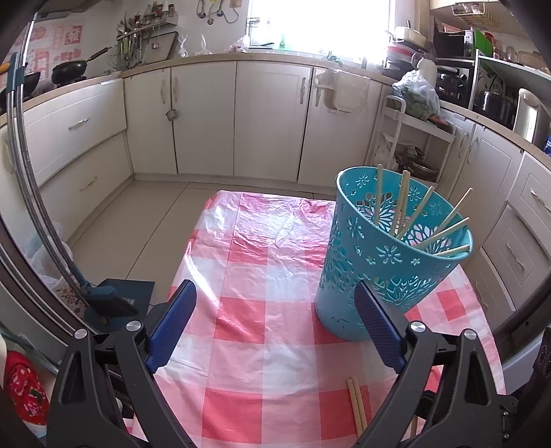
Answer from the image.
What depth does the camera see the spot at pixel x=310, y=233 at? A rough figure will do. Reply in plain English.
35 centimetres or so.
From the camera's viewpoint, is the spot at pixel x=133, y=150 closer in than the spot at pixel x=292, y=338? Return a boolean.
false
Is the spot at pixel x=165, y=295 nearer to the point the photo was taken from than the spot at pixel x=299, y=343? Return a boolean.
false
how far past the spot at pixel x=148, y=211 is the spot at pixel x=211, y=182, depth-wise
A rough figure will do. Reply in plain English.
The gap is 24 centimetres.
